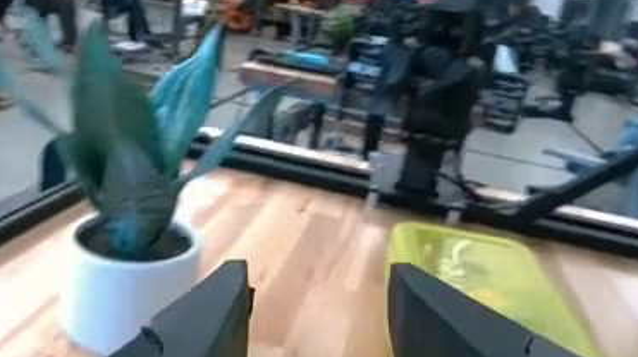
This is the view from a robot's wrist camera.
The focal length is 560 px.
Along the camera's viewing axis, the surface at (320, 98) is 173.5 centimetres out.
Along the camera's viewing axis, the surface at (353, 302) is 50.6 centimetres out.
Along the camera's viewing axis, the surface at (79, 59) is 27.8 centimetres out.
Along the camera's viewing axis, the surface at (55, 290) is 43.4 centimetres out.
